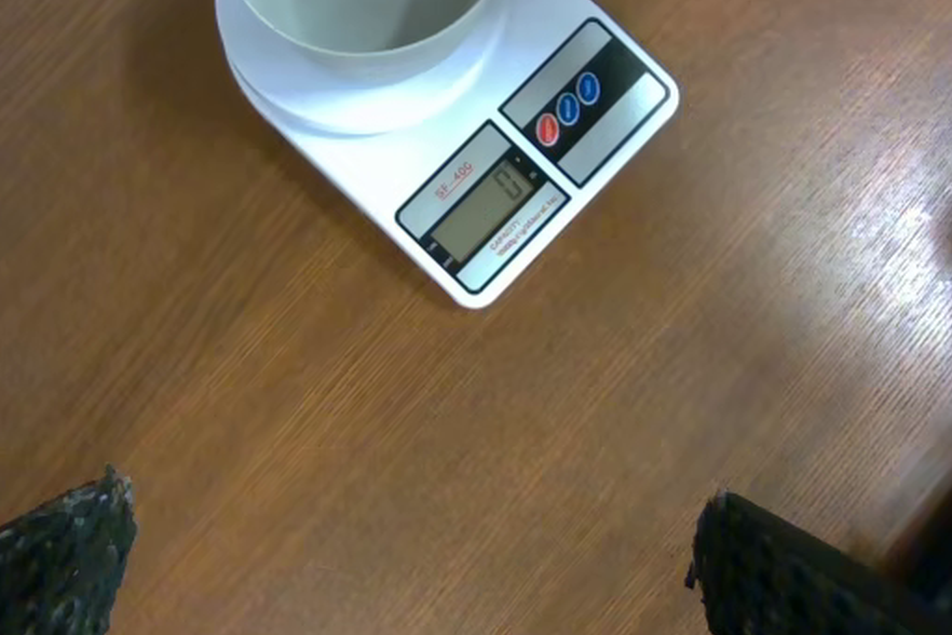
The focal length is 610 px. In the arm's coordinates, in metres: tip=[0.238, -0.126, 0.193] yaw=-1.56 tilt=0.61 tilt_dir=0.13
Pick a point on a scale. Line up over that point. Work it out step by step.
Scale: at (574, 99)
Spot straight below the gripper: (457, 439)
Gap right in the image ~ 0.059 m
Gap up in the image ~ 0.164 m
Image right, in the arm's axes = (cos(yaw), sin(yaw)) = (cos(-1.56), sin(-1.56)) = (0.011, -1.000)
Image up, in the arm's axes = (-sin(yaw), cos(yaw)) = (1.000, 0.011)
Move = gap right * image right + gap up * image up = 0.059 * (0.011, -1.000) + 0.164 * (1.000, 0.011) = (0.165, -0.057) m
New position = tip + move = (0.238, -0.126) + (0.165, -0.057) = (0.403, -0.183) m
Distance to move = sqrt(0.165**2 + (-0.057)**2) = 0.175 m
Lined up before the move (within 0.02 m)? 0.175 >= 0.02, so no
